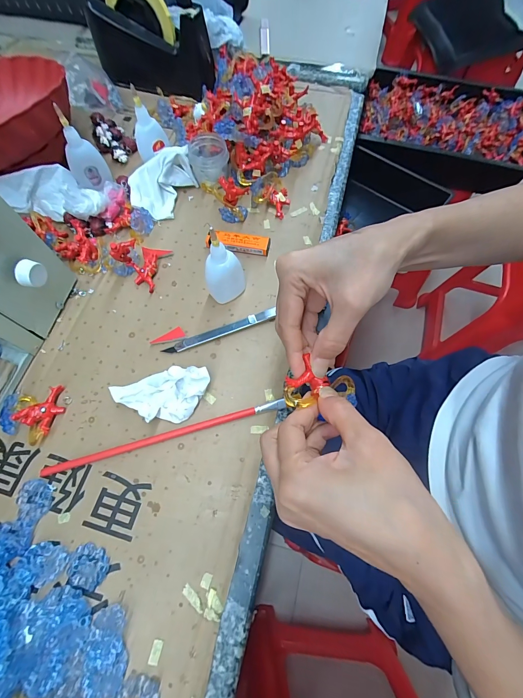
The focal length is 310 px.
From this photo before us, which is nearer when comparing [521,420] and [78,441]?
[521,420]

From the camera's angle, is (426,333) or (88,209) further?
(426,333)

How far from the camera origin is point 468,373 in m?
0.373

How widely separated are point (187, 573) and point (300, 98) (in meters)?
0.623

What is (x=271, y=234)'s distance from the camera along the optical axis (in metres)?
0.409

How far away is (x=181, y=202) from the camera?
43.5cm

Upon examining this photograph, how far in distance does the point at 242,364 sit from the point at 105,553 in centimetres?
21.3

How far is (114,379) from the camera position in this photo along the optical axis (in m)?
0.337

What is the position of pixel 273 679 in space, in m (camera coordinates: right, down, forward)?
(0.025, 0.694, 0.646)

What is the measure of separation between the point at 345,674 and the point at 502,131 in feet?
4.586

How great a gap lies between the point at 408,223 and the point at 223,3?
0.631 metres

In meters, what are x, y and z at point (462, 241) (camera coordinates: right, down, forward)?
(0.167, -0.090, 0.257)

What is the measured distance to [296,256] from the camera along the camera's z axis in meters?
0.205

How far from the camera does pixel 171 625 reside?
0.254 meters

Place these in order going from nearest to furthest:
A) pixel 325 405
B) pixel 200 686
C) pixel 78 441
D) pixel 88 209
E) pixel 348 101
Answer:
pixel 325 405 < pixel 200 686 < pixel 78 441 < pixel 88 209 < pixel 348 101

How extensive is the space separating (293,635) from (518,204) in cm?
92.1

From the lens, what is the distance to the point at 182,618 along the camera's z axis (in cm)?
25.6

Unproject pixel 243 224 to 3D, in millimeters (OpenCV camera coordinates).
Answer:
(-24, -168, 413)

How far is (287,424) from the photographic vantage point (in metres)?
0.202

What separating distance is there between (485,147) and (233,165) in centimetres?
70.4

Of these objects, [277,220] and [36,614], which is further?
[277,220]

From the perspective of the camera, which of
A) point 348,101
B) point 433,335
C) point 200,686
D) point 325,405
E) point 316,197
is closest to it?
point 325,405

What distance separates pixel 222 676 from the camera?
24.7 centimetres
